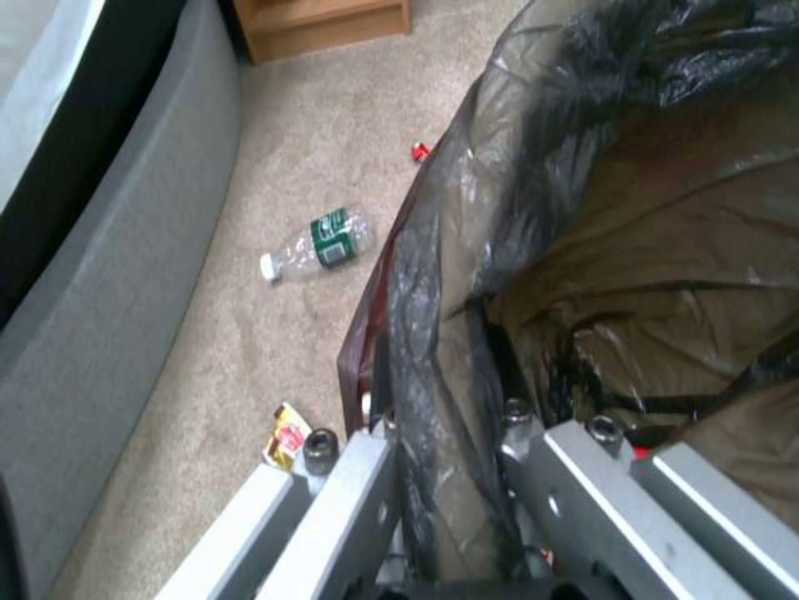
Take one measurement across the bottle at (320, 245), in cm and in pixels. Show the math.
Physical size ≈ 19.0 cm
Edges: (263, 274), (369, 221)
Apparent size = √((369 - 263)² + (274 - 221)²) = 119 px
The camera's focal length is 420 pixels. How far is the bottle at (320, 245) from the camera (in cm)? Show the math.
Distance = focal length × physical size / apparent size = 420 × 19.0 / 119 = 67.1 cm
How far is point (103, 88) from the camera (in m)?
0.55
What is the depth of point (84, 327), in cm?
50.0
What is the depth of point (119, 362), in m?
0.56
